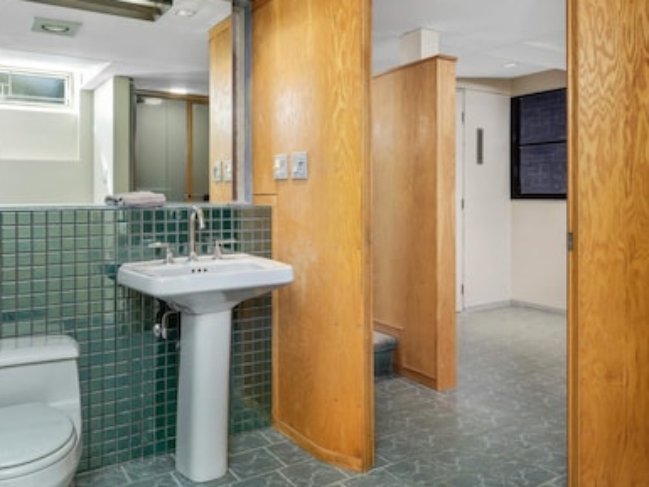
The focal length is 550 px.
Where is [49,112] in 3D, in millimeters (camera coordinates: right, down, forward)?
(-1240, -594, 2385)

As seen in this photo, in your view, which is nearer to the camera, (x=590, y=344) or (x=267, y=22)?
(x=590, y=344)

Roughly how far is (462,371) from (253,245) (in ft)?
6.12

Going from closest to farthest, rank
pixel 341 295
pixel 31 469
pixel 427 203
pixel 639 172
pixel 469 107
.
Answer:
pixel 31 469
pixel 639 172
pixel 341 295
pixel 427 203
pixel 469 107

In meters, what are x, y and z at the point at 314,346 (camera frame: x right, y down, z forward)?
(-0.05, 0.48, 2.63)

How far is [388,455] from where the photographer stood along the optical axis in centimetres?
261

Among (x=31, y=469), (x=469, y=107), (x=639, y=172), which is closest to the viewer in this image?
(x=31, y=469)

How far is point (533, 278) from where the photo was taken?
554cm

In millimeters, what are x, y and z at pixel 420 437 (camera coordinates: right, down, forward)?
(467, 945, 2817)

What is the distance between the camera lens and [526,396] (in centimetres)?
337

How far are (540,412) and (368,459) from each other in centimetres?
119

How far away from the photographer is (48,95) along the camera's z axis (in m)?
2.39

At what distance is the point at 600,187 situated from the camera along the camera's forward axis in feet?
6.92

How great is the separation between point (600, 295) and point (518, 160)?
3.70 m

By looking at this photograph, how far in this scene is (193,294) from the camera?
2107mm

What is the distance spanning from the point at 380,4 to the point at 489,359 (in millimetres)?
2572

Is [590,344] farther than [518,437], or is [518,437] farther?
[518,437]

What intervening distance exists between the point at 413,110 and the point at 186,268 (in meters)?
1.90

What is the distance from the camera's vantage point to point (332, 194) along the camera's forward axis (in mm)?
2454

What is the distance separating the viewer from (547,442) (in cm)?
277

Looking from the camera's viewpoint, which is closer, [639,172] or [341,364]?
[639,172]

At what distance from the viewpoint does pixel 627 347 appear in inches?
83.4

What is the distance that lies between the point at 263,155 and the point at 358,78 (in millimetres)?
721
